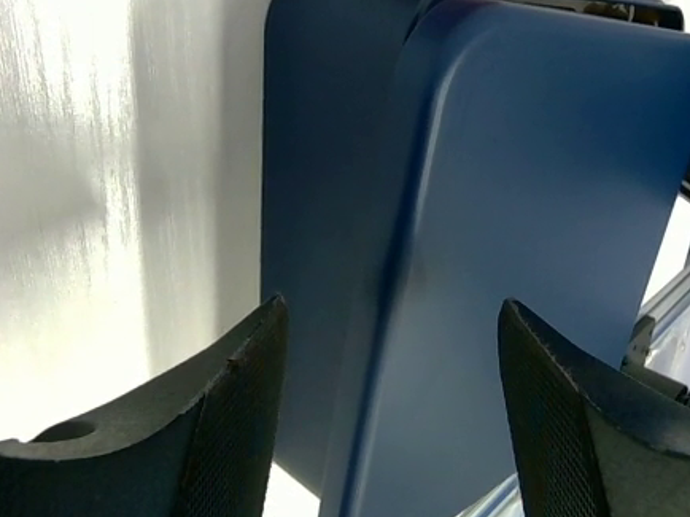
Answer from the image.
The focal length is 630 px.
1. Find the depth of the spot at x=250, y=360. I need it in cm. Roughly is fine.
Around 11 cm
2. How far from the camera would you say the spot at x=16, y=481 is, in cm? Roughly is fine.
Around 5 cm
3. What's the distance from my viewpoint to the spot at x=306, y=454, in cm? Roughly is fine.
Around 21 cm
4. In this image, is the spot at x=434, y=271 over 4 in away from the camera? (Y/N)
Y
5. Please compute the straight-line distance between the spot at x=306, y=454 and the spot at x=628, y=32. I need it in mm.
Around 170 mm
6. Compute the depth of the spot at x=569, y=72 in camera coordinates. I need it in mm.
Around 169 mm
